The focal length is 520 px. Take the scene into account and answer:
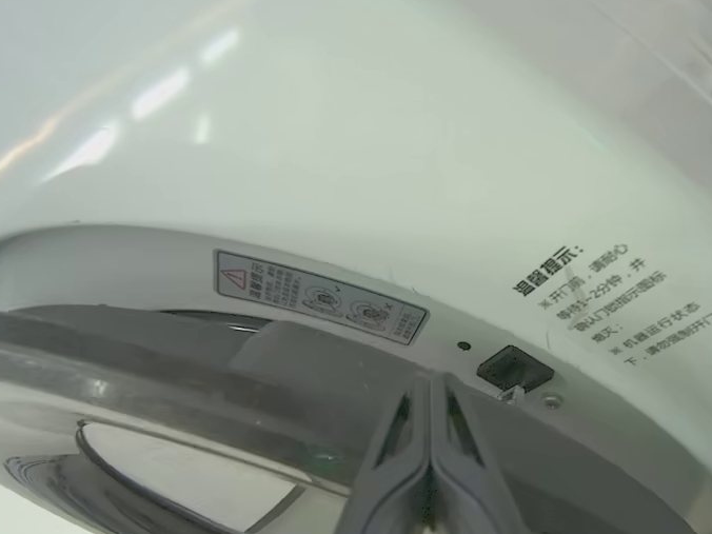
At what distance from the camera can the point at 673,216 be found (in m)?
0.106

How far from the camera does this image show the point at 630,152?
3.99 inches

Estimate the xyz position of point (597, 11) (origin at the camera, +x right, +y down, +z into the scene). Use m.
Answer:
(0.041, -0.043, 0.089)

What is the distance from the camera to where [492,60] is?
0.326 feet

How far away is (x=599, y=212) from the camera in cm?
11.0

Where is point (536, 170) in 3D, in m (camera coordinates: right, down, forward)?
(0.038, -0.021, 0.110)

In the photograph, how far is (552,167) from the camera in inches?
4.27

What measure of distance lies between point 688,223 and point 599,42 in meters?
0.043

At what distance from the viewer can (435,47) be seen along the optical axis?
4.00 inches

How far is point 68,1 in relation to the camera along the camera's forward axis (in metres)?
0.124

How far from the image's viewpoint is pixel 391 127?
0.112 metres

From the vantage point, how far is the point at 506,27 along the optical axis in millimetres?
95

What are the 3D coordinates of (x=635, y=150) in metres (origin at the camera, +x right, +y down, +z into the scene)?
(0.055, -0.023, 0.101)
